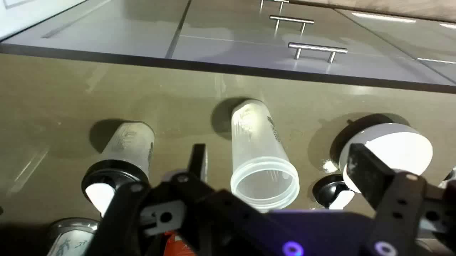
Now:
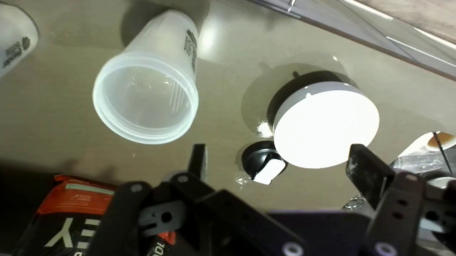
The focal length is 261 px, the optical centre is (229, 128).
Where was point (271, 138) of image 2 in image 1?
[336, 172]
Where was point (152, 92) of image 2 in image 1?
[259, 173]
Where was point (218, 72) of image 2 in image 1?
[286, 132]
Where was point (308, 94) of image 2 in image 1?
[367, 142]
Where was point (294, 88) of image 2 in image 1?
[351, 133]
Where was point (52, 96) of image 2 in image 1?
[162, 173]
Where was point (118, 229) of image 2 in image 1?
on the gripper
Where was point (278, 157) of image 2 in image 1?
[346, 188]
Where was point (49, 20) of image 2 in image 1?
[161, 124]
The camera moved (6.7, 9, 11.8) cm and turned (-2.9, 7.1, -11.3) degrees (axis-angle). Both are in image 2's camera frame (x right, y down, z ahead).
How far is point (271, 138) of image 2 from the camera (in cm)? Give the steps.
Same point in image 1: (336, 172)
Lens distortion: small
Corrected for the turn = (336, 172) rotated by (2.9, -7.1, 11.3) degrees = (291, 173)
Disparity in y = 173 - 138 = 35 px
Pixels from centre = 173 - 128 = 45 px
Depth = (focal length · move down - pixels from centre · move ahead) / disparity = (261 · 9 - 45 · 11.8) / 35 = (2349 - 531) / 35 = 1818 / 35 = 51.9 cm
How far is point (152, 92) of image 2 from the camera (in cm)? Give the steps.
Same point in image 1: (259, 173)
Lens distortion: small
Corrected for the turn = (259, 173) rotated by (2.9, -7.1, 11.3) degrees = (219, 161)
Disparity in y = 161 - 92 = 69 px
Pixels from centre = 161 - 128 = 33 px
Depth = (focal length · move down - pixels from centre · move ahead) / disparity = (261 · 9 - 33 · 11.8) / 69 = (2349 - 389.4) / 69 = 1959.6 / 69 = 28.4 cm
